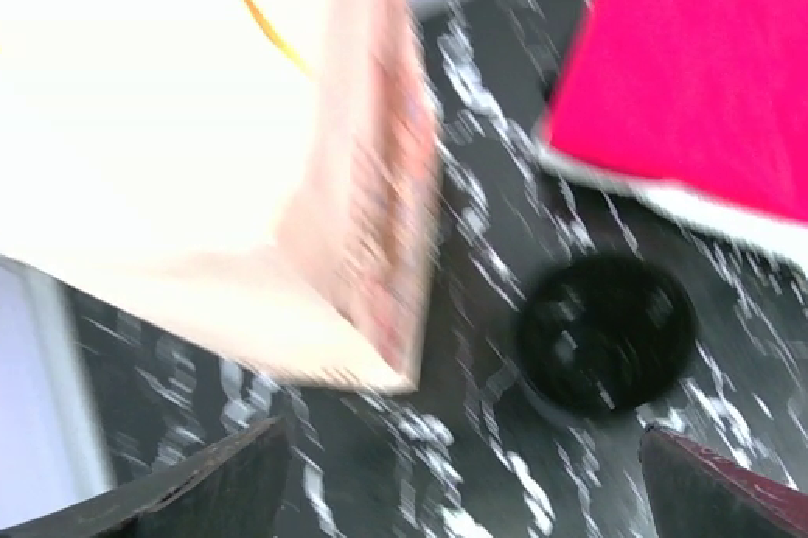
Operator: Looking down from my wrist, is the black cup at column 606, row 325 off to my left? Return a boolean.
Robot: False
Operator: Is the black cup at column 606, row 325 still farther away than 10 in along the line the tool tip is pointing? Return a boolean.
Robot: False
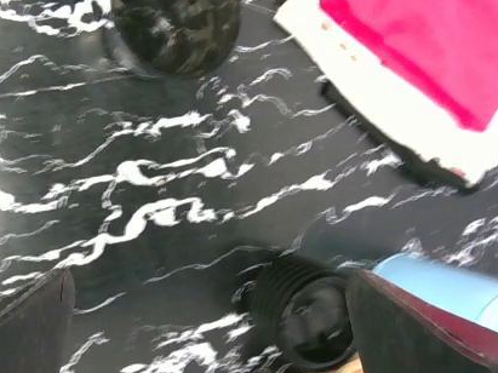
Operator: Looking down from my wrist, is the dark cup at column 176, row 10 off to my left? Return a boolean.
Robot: True
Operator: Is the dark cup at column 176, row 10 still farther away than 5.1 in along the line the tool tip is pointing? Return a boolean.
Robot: True
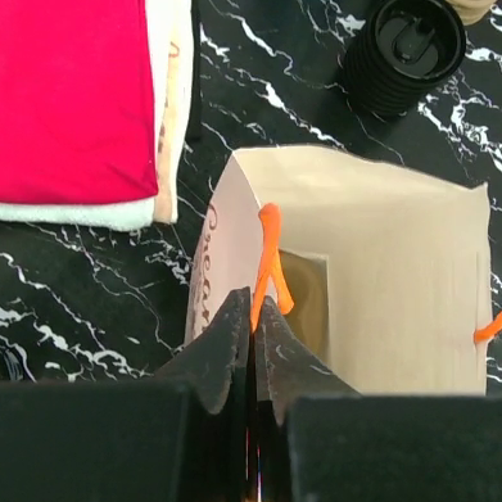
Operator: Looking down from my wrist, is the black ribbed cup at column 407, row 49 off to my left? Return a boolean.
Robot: False
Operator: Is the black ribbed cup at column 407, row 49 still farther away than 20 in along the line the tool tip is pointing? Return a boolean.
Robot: False
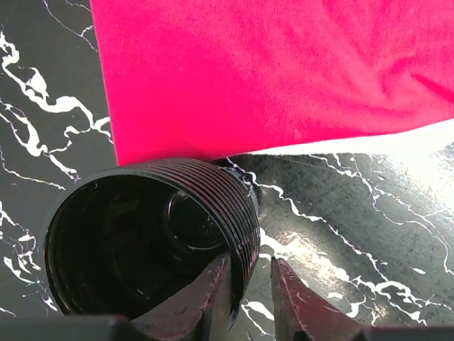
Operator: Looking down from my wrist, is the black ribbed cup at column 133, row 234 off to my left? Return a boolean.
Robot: True
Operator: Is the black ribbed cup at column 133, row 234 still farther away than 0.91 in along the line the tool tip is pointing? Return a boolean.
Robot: True
